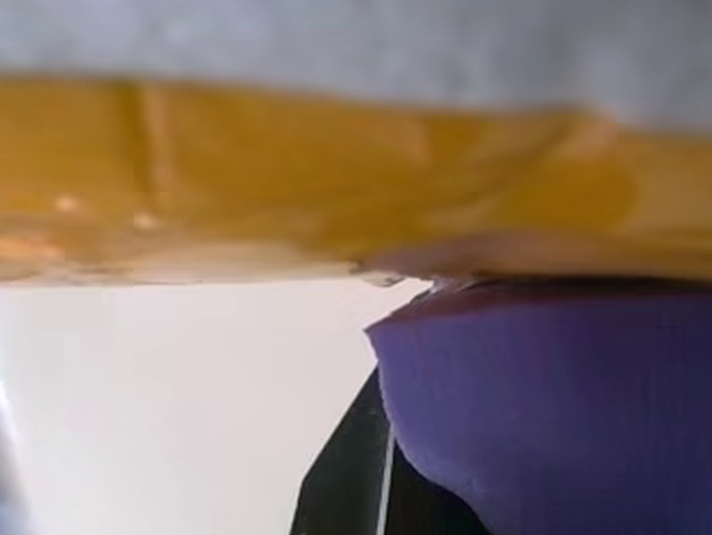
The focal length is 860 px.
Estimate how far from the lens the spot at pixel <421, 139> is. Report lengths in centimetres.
Roughly 5.6 cm.
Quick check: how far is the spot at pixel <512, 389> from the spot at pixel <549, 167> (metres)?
Roughly 0.017 m.
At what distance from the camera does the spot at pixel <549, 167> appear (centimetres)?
Roughly 5.6 cm.
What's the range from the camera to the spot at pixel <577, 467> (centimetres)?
Roughly 6.2 cm.
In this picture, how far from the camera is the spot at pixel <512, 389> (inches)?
Roughly 2.4 in.
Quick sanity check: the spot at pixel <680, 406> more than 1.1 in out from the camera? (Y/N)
Y.
